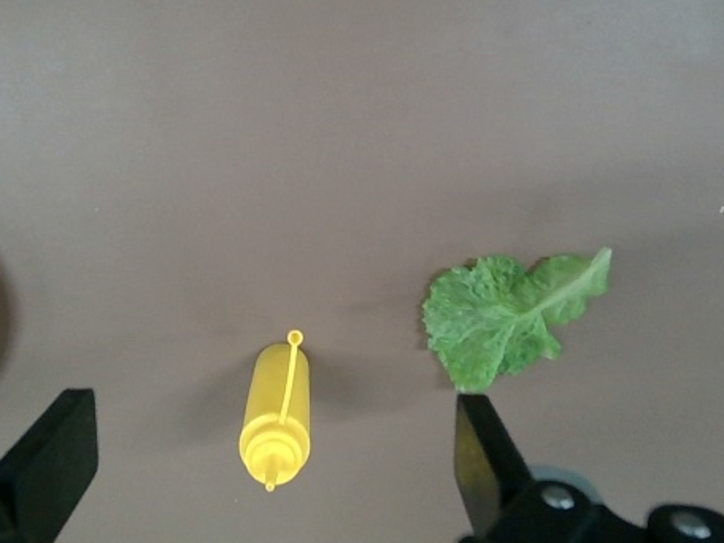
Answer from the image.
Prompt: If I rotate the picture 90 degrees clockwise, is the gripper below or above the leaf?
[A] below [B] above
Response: [B] above

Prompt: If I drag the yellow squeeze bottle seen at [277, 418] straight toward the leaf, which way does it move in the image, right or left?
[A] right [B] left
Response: [A] right

